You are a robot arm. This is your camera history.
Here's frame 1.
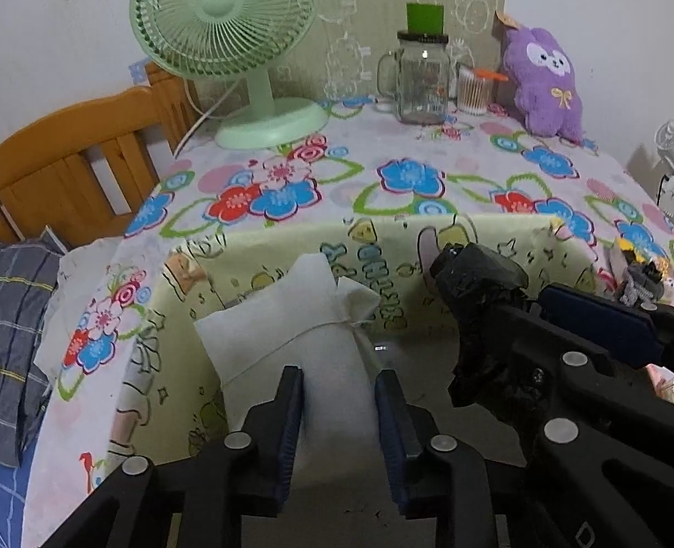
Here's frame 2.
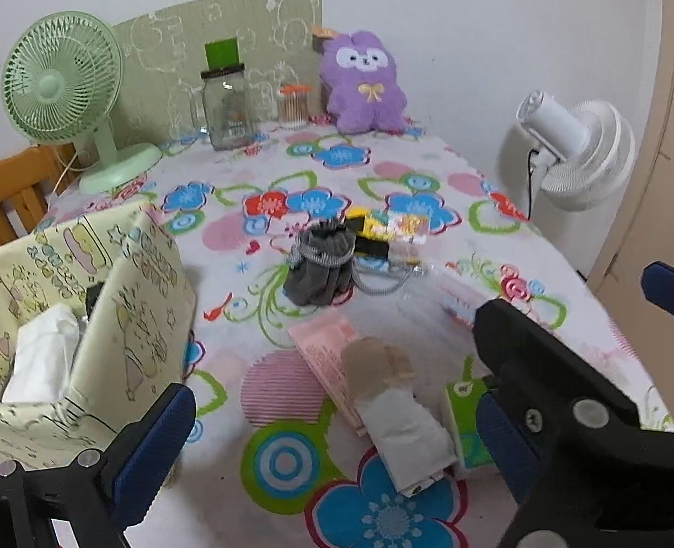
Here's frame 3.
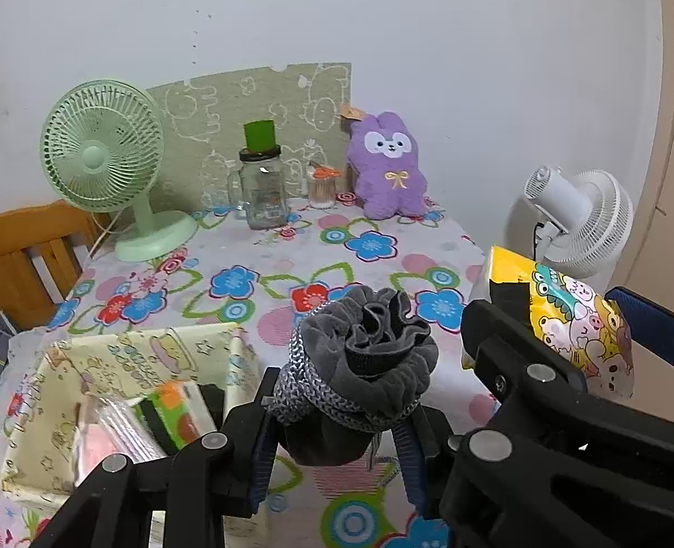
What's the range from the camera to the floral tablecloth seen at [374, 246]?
~53.0 centimetres.
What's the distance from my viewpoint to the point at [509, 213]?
~83.7 centimetres.
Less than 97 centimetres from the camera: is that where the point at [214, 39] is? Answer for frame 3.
Yep.
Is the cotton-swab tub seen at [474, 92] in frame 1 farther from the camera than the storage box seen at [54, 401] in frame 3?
Yep.
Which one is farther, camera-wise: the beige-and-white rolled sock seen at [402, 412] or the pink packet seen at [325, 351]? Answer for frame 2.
The pink packet.
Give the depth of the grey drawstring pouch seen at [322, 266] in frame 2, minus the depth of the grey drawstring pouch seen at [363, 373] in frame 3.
14.9 centimetres.
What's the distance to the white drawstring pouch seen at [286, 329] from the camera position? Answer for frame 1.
~12.9 centimetres.
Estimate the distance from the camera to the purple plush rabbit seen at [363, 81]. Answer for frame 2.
~49.7 centimetres.
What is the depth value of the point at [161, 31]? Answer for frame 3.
~46.1 centimetres.
